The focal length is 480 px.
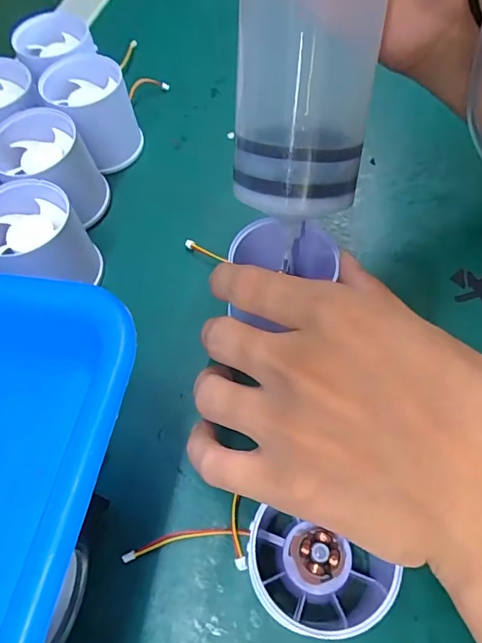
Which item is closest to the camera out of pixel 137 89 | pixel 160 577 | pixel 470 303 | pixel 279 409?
pixel 279 409

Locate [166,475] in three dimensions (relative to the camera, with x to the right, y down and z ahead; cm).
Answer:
(-3.6, 7.4, 22.9)

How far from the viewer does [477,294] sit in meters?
0.266

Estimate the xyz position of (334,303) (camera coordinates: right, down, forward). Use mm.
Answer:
(31, -6, 158)

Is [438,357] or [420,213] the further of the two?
[420,213]

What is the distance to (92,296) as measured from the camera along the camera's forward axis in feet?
0.564

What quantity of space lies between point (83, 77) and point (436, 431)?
303 millimetres

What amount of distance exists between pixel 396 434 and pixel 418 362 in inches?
0.90

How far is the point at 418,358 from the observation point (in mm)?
147

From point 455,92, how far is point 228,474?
0.196 metres

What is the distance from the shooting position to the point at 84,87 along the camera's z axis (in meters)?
0.314

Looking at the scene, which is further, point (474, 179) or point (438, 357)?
point (474, 179)

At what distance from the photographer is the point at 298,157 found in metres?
0.180

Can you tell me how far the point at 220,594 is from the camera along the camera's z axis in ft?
0.661

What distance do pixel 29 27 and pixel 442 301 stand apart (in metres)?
0.325

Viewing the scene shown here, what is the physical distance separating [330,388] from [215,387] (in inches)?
1.93

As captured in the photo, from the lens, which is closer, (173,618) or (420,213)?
(173,618)

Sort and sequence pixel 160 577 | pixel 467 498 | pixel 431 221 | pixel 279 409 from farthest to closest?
1. pixel 431 221
2. pixel 160 577
3. pixel 279 409
4. pixel 467 498

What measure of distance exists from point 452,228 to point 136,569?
25.3 cm

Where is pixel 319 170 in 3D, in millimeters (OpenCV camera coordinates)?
(30, -58, 183)

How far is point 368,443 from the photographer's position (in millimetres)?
145

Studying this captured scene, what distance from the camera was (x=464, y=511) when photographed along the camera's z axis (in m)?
0.135

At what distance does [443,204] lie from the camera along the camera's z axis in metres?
0.297
